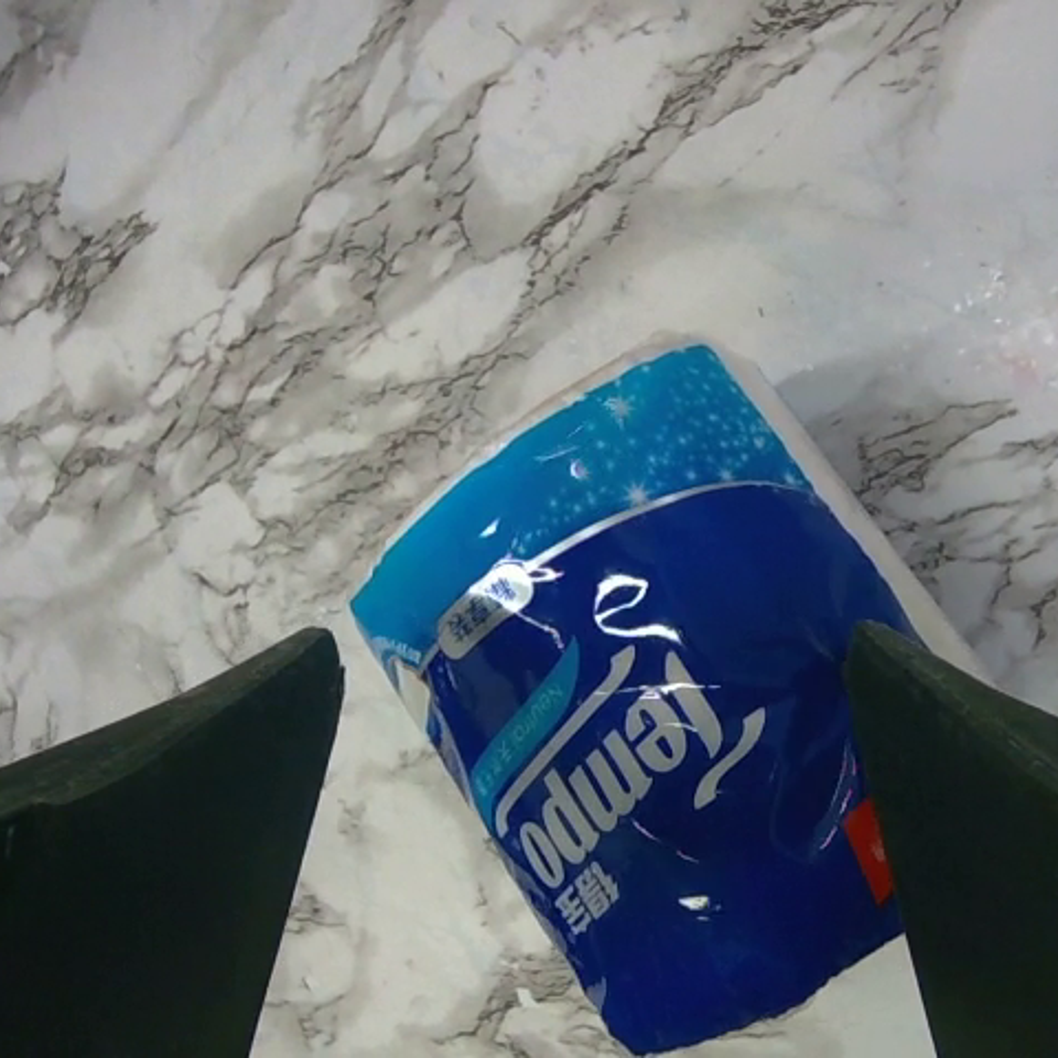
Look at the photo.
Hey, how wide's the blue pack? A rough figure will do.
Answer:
9 cm
